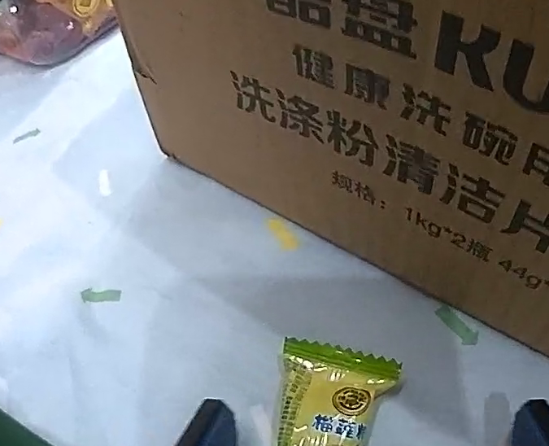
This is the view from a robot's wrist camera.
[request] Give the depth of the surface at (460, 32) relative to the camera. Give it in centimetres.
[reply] 7 cm
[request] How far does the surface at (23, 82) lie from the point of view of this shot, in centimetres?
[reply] 25 cm
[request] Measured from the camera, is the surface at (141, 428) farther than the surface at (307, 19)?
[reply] Yes
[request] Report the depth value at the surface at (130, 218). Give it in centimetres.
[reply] 18 cm
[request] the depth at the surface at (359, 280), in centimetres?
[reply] 15 cm
